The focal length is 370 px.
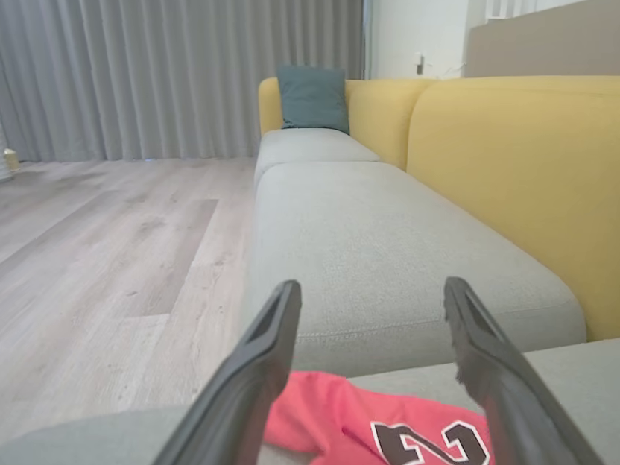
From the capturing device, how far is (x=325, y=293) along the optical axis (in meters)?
0.540

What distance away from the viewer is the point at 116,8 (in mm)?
3095

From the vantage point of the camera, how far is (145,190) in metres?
2.476

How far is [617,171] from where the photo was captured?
513mm

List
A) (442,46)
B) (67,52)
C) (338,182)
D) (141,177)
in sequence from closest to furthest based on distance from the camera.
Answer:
1. (338,182)
2. (442,46)
3. (141,177)
4. (67,52)

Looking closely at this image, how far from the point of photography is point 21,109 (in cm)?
327.5

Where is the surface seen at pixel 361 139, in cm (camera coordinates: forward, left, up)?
(219.1, -31.2, 55.2)

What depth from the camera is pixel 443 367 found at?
37.8cm

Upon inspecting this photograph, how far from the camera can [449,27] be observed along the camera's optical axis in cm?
170.2

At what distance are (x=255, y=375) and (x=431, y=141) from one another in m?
1.285

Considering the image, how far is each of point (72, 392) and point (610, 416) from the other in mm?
1020

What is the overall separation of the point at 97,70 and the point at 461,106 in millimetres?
3177

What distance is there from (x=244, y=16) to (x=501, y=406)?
3.640 m

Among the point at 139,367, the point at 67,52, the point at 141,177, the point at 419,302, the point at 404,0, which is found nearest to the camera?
the point at 419,302

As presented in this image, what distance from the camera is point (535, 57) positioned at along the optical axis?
112.7cm

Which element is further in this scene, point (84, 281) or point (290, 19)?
point (290, 19)

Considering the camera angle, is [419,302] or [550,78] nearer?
[419,302]

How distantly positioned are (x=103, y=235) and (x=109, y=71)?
2.070 metres

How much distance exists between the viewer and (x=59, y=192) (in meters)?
2.491

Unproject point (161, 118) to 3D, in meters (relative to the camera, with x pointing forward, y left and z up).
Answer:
(3.387, 1.247, 0.968)

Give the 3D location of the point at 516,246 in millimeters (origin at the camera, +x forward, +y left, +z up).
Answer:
(756, -462, -29)

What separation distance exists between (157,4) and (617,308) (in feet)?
11.864

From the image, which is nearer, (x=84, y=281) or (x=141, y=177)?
(x=84, y=281)
